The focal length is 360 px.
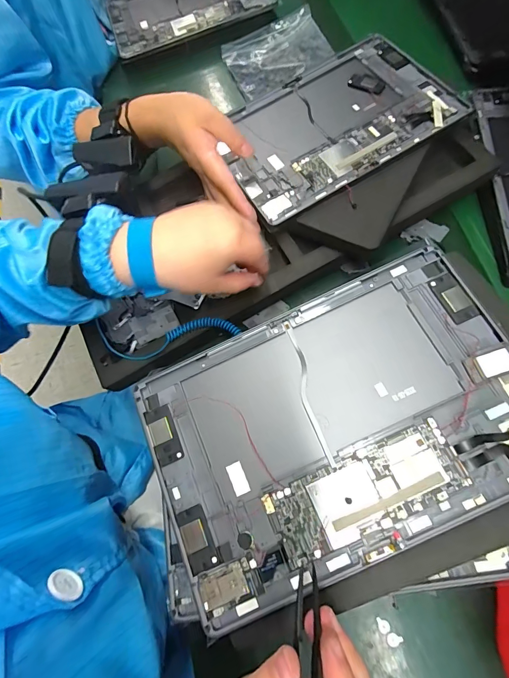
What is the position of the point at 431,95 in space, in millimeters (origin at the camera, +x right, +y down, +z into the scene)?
(196, -269, 384)

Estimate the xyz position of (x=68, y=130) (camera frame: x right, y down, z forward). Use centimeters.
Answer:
(-20.5, -23.1, 38.4)

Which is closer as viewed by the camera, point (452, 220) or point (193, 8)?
point (452, 220)

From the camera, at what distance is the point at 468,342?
249mm

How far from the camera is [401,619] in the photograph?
314 mm

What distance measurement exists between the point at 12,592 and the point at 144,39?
0.680 m

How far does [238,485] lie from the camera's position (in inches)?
9.89

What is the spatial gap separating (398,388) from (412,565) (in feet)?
0.347

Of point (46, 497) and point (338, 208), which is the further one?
point (338, 208)

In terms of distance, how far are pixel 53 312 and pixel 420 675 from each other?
41.9 centimetres

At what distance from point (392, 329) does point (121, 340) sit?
283mm

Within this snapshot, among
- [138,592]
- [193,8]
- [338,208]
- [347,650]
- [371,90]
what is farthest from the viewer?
[193,8]

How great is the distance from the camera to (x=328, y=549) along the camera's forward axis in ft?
0.753

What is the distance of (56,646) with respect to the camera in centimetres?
19.1

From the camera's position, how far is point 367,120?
1.266 ft

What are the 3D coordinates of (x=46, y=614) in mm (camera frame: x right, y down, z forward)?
(-105, 138, 187)

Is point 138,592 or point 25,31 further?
point 25,31

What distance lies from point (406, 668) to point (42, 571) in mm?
293

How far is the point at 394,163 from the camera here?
362 mm

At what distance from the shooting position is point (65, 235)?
0.280m

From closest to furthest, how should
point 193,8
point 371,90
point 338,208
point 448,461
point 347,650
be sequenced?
point 347,650
point 448,461
point 338,208
point 371,90
point 193,8

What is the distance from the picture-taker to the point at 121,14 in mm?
553

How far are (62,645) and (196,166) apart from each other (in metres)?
0.374
